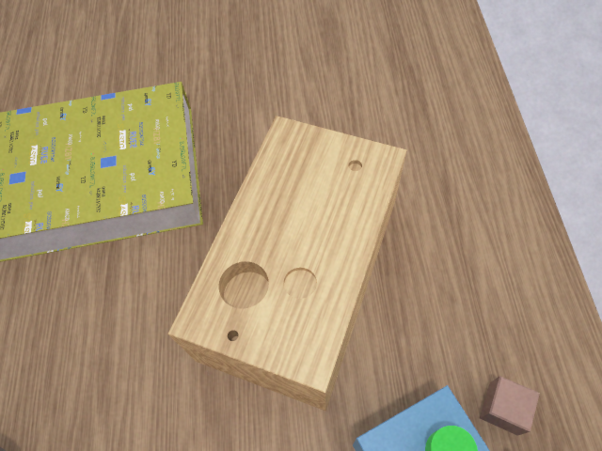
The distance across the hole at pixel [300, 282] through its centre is 0.8 in.
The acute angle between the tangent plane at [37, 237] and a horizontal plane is 88°.
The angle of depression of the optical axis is 62°.
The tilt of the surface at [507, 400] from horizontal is 0°.
